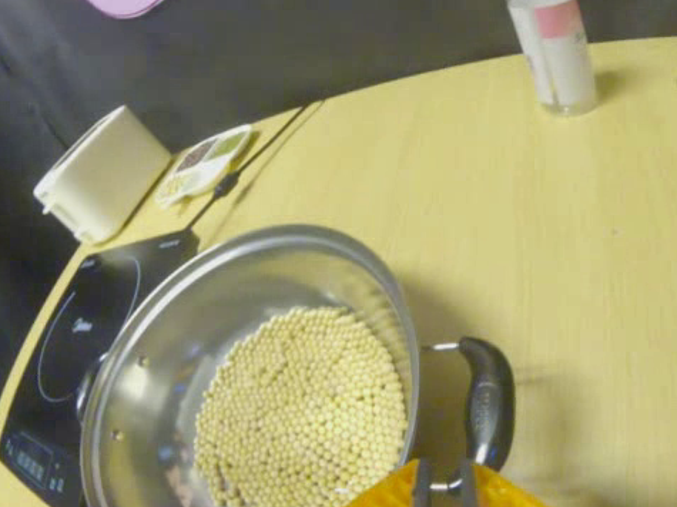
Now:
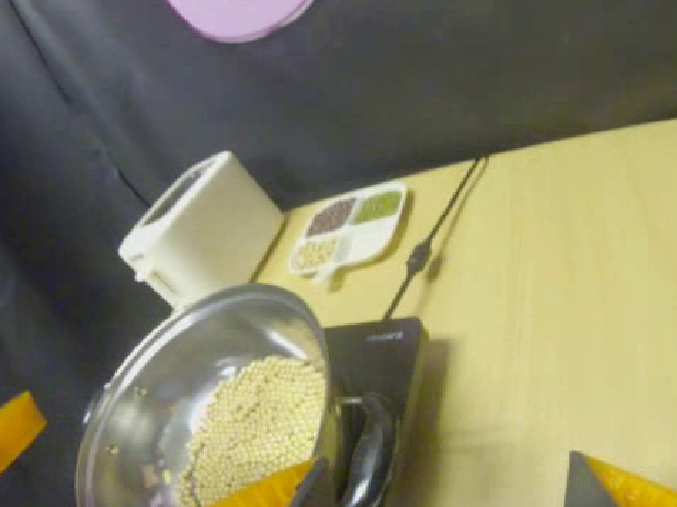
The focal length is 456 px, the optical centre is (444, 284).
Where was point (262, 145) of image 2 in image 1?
[155, 99]
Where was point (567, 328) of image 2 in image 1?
hidden
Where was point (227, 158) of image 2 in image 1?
[121, 112]
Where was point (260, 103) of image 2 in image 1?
[150, 64]
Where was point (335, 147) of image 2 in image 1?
[205, 97]
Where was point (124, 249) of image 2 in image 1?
[37, 189]
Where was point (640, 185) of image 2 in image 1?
[417, 120]
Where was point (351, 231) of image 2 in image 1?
[203, 166]
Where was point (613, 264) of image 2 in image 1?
[356, 186]
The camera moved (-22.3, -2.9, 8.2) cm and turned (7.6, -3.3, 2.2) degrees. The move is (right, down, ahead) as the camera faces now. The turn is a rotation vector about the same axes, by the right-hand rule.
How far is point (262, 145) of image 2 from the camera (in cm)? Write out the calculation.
Same point in image 1: (155, 99)
Lens distortion: too large to triangulate
Depth by eye ≈ 62.8 cm
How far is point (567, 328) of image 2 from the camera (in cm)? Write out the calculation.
Same point in image 1: hidden, so can't triangulate
Depth by eye ≈ 36.8 cm
